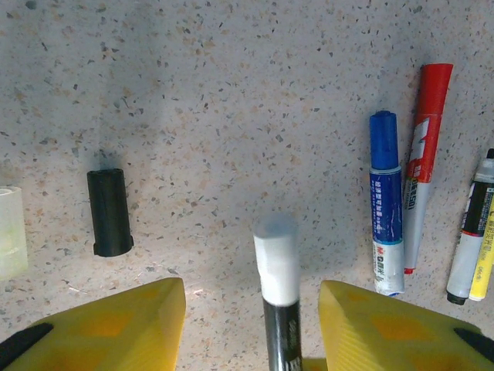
- To give the black cap at <113, 239> more sideways clearance from the blue pen at <384, 171>, which way should the black cap at <113, 239> be slid in the image, left or right?
a: left
b: right
- a: left
- After turning the image a quarter turn counterclockwise, would the pale translucent cap at <12, 233> sit above or below the blue pen at <384, 171>?
a: below
b: above
- a: below
- Would the black cap at <113, 239> have to shift left in the image to move horizontally toward the pale translucent cap at <12, 233>?
a: yes
b: no
- a: yes
